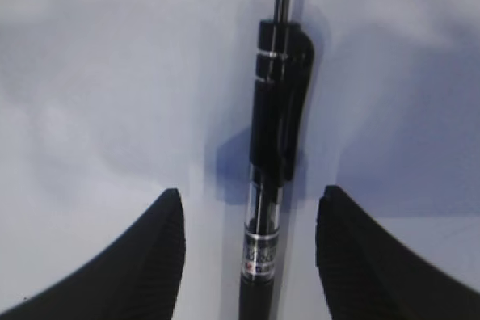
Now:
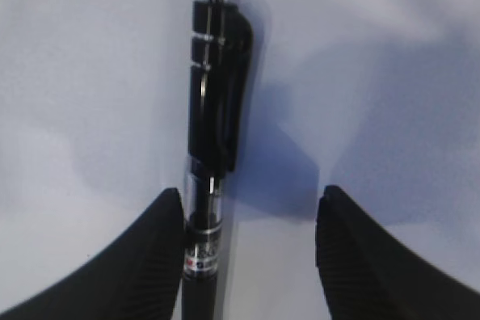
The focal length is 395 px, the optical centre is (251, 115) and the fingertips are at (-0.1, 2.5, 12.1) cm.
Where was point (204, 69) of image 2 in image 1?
[268, 83]
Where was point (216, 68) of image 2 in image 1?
[279, 82]
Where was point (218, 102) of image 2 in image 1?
[279, 116]
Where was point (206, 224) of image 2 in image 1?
[265, 230]
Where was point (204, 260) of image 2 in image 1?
[262, 265]
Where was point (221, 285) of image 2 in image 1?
[276, 290]
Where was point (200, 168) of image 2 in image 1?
[261, 177]
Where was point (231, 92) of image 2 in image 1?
[292, 104]
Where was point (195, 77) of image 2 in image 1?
[259, 90]
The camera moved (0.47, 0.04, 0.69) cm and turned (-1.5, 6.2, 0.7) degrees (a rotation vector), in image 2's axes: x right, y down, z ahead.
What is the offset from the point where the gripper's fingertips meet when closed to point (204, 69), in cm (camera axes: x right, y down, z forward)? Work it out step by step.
Same point in image 1: (268, 83)
Lens distortion: small
Corrected for the turn = (268, 83) rotated by (1.5, -6.2, -0.7) degrees = (225, 73)
Shift in x = 225 - 204 = 21 px
Pixels from centre = 225 - 251 = -26 px
Depth = (focal length · move right - pixels from centre · move ahead) / shift = (395 · 0.47 - (-26) · 0.69) / 21 = (185.65 - (-17.94)) / 21 = 203.59 / 21 = 9.7 cm
Right of the camera = (x - centre x) · depth / focal length = (204 - 251) · 9.7 / 395 = -1.2 cm
Down from the camera = (y - centre y) · depth / focal length = (69 - 115) · 9.7 / 395 = -1.1 cm
Offset = (right, down, depth) - fingertips = (-1.2, -1.1, 9.7) - (-0.1, 2.5, 12.1) = (-1.1, -3.6, -2.4) cm
Between the fingers? no
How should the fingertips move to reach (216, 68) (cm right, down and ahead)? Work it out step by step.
Same point in image 1: (279, 82)
Lens distortion: small
Corrected for the turn = (279, 82) rotated by (1.5, -6.2, -0.7) degrees = (236, 72)
Shift in x = 236 - 216 = 20 px
Pixels from centre = 236 - 251 = -15 px
Depth = (focal length · move right - pixels from centre · move ahead) / shift = (395 · 0.47 - (-15) · 0.69) / 20 = (185.65 - (-10.35)) / 20 = 196 / 20 = 9.8 cm
Right of the camera = (x - centre x) · depth / focal length = (216 - 251) · 9.8 / 395 = -0.9 cm
Down from the camera = (y - centre y) · depth / focal length = (68 - 115) · 9.8 / 395 = -1.2 cm
Offset = (right, down, depth) - fingertips = (-0.9, -1.2, 9.8) - (-0.1, 2.5, 12.1) = (-0.8, -3.7, -2.3) cm
Between the fingers? no
